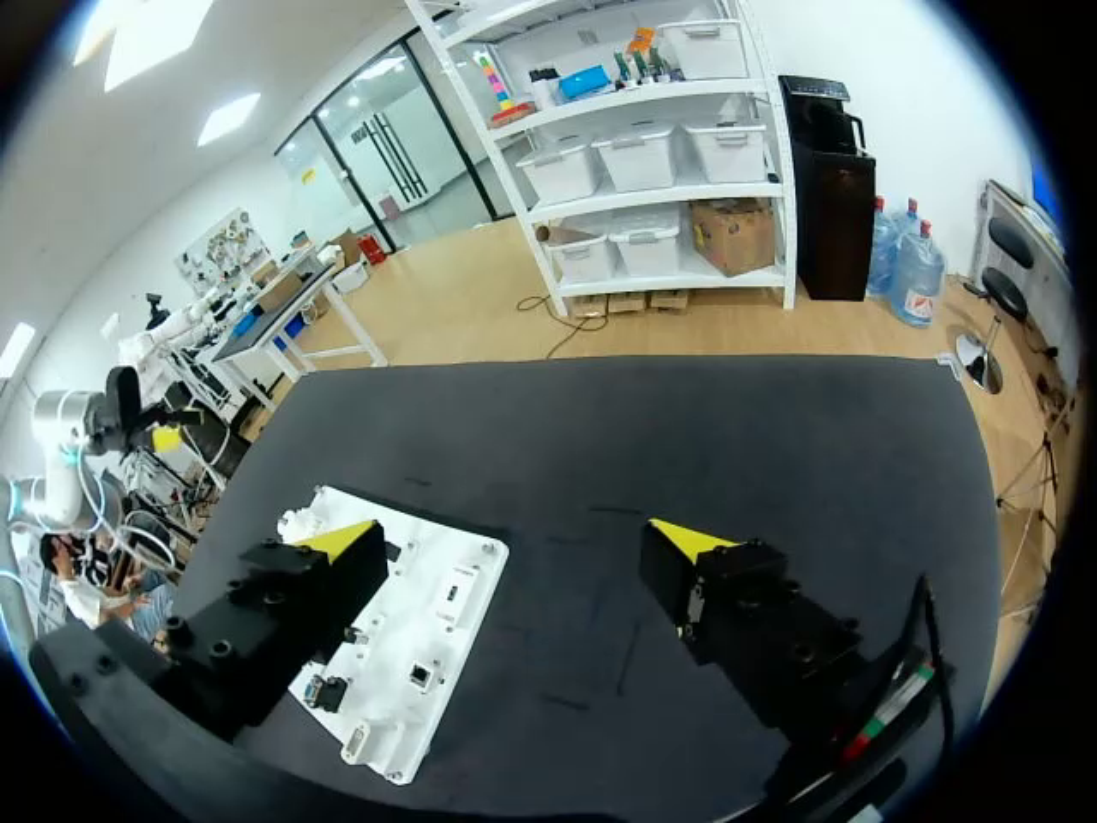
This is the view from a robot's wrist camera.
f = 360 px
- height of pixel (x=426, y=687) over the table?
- 2.2 centimeters
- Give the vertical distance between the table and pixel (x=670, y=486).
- 0.0 centimeters
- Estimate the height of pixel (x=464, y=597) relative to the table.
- 2.8 centimeters
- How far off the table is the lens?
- 27.0 centimeters
